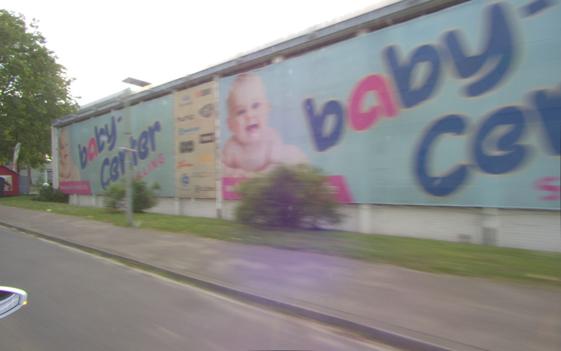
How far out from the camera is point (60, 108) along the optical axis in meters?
32.2

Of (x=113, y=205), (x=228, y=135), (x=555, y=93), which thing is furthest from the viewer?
(x=228, y=135)

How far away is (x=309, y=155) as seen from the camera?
11846 millimetres

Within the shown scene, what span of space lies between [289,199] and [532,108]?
7039 mm

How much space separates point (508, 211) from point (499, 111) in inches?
111

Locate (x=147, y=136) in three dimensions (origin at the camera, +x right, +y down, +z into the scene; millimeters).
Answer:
(-8712, -2778, 18782)

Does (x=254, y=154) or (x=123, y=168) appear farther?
(x=123, y=168)

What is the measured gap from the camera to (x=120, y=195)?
13172 millimetres

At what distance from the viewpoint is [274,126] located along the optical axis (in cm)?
1287

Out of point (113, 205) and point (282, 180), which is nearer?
point (282, 180)

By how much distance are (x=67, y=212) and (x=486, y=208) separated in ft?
53.9

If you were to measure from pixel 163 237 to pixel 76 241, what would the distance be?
215 cm

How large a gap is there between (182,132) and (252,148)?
18.0ft

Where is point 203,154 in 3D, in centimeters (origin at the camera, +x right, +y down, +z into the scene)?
(-420, -137, 1565)

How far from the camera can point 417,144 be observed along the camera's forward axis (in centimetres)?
946

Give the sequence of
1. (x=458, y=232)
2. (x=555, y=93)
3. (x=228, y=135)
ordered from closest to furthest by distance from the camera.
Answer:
(x=555, y=93) < (x=458, y=232) < (x=228, y=135)

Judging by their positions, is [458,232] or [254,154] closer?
[458,232]

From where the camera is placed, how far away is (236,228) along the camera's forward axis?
27.2 feet

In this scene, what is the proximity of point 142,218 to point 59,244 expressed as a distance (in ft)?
12.4

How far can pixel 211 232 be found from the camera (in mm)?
7811

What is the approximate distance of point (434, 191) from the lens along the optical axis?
9161 mm

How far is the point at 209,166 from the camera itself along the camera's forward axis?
1540 centimetres

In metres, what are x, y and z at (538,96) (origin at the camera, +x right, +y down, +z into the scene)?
(6.96, -2.20, 7.75)
